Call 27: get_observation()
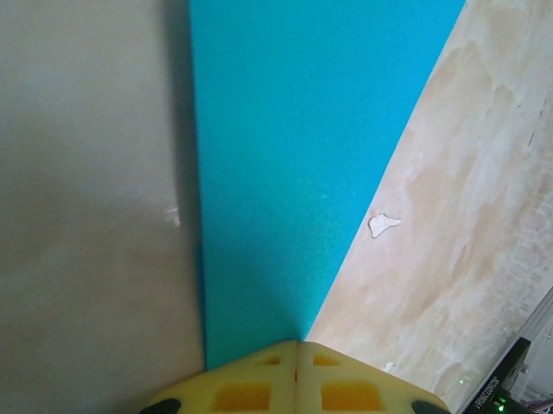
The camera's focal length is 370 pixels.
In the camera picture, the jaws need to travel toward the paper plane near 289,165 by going up.
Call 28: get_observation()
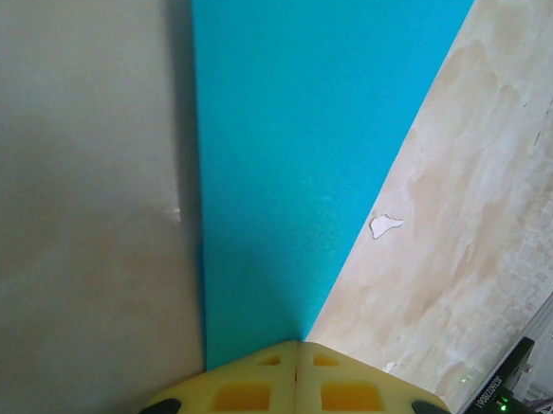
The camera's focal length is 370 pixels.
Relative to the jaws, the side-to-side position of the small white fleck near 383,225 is 24 millimeters right.
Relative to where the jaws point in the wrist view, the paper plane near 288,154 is 55 millimeters up.
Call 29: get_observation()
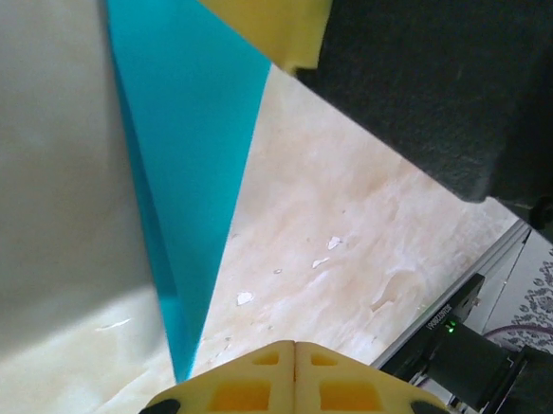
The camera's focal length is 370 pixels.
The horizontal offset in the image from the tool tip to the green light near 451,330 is 148 millimeters right.
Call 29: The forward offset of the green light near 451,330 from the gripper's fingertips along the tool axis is 203 millimeters.
